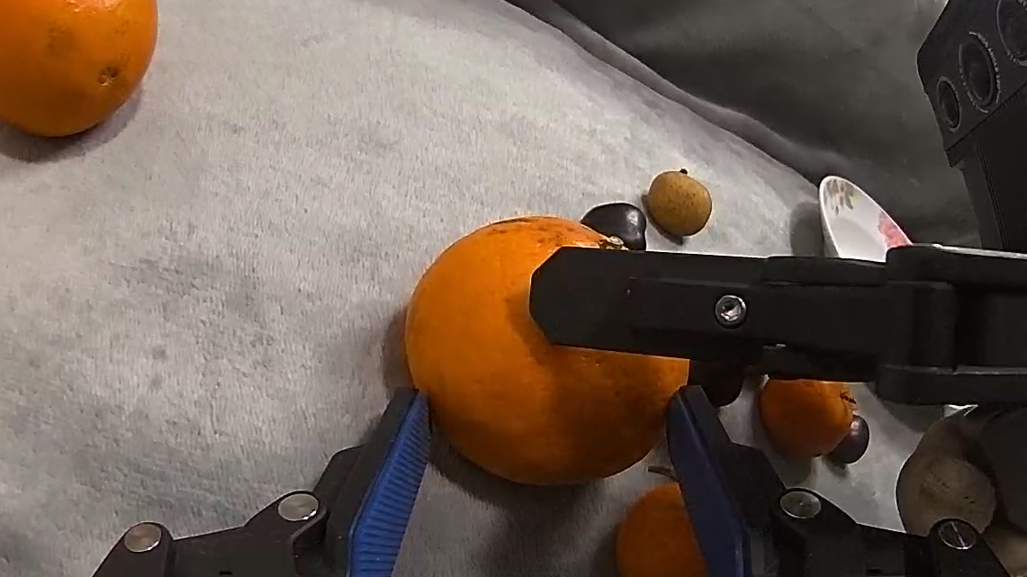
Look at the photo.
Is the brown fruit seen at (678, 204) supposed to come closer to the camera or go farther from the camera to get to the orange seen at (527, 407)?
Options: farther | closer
closer
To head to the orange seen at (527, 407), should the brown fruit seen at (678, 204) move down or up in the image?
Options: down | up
down
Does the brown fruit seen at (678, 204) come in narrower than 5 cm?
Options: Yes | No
Yes
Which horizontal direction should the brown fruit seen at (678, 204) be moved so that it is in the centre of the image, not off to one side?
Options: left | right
left
